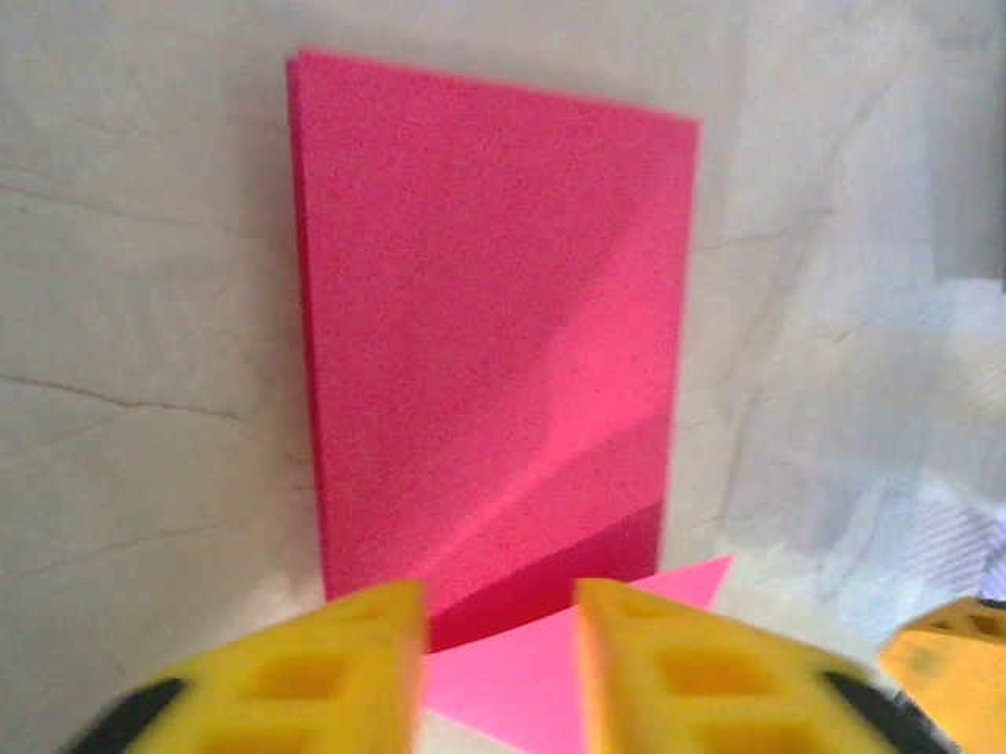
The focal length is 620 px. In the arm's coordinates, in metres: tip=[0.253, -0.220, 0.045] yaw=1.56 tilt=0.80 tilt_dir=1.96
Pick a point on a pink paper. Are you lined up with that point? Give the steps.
Pink paper: at (494, 231)
Going straight down, the gripper lands at: (409, 562)
Offset right in the image ≈ 0.017 m
Offset up in the image ≈ 0.057 m
Image right, in the arm's axes = (cos(yaw), sin(yaw)) = (cos(1.56), sin(1.56)) = (0.011, 1.000)
Image up, in the arm's axes = (-sin(yaw), cos(yaw)) = (-1.000, 0.011)
Move = offset right × image right + offset up × image up = 0.017 × (0.011, 1.000) + 0.057 × (-1.000, 0.011) = (-0.057, 0.018) m
Target = tip + move = (0.253, -0.220) + (-0.057, 0.018) = (0.196, -0.202) m
Length of the move = √((-0.057)² + 0.018²) = 0.060 m
Lined up (within 0.02 m)? 0.060 ≥ 0.02, so no
